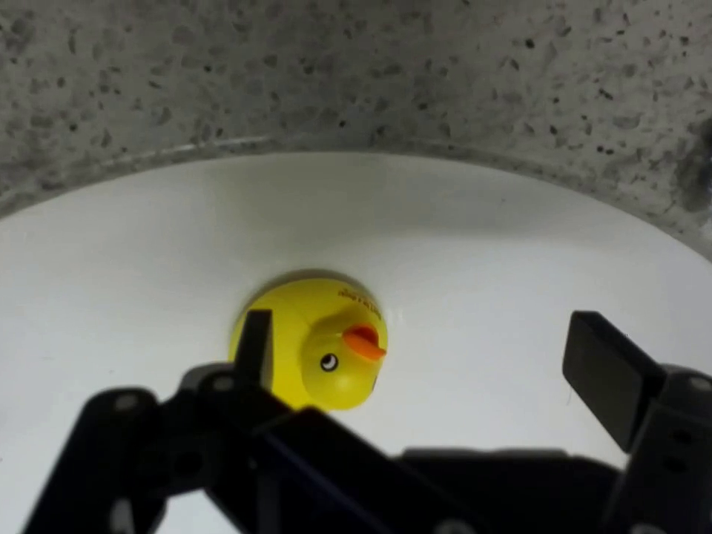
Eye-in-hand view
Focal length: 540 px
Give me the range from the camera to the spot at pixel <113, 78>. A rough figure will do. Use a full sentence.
The spot at pixel <113, 78> is at a depth of 14 cm.
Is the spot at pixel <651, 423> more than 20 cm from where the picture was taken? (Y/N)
N
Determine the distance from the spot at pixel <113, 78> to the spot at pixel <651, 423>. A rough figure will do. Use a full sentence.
The distance separating the spot at pixel <113, 78> and the spot at pixel <651, 423> is roughly 15 cm.
